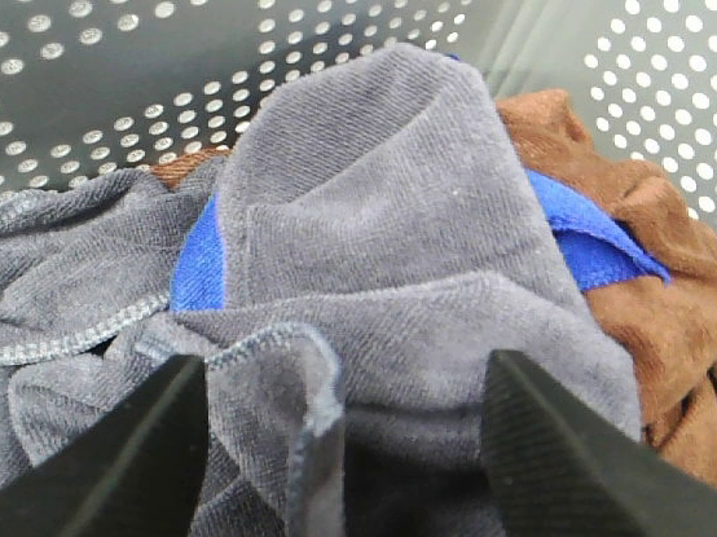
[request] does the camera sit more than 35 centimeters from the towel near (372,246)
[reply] nope
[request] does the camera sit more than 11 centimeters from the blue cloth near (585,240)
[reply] yep
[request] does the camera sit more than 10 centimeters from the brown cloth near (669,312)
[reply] yep
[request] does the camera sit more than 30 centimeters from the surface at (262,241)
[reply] nope
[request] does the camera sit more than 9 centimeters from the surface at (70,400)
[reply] yep
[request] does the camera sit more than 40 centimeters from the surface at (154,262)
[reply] nope
